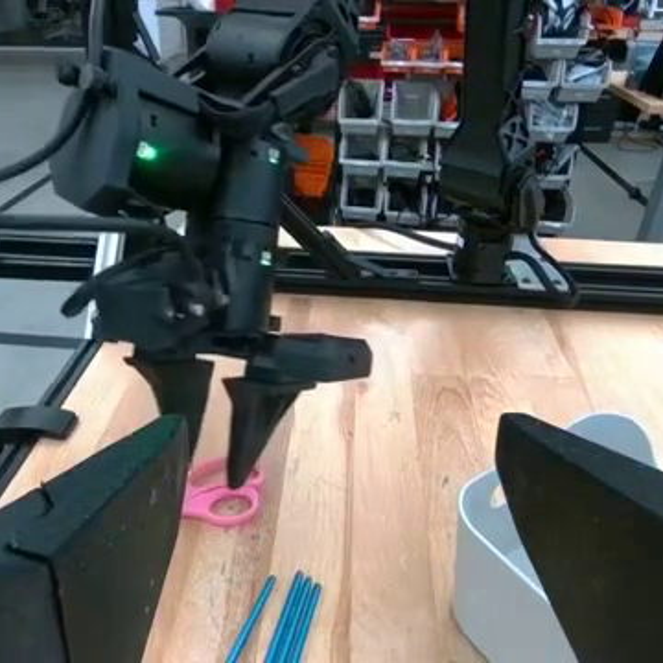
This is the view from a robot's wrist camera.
Does the scissors at column 203, row 496 sit sideways between the thin blue brush at column 310, row 614 and the image's left edge?
Answer:
Yes
Counting pixel columns from the left edge, does the thin blue brush at column 310, row 614 sit in a higher-numbered column than the scissors at column 203, row 496?
Answer:
Yes
Trimming the picture strip by strip from its bottom, does the scissors at column 203, row 496 survive longer than the thin blue brush at column 310, row 614?
Answer:
Yes
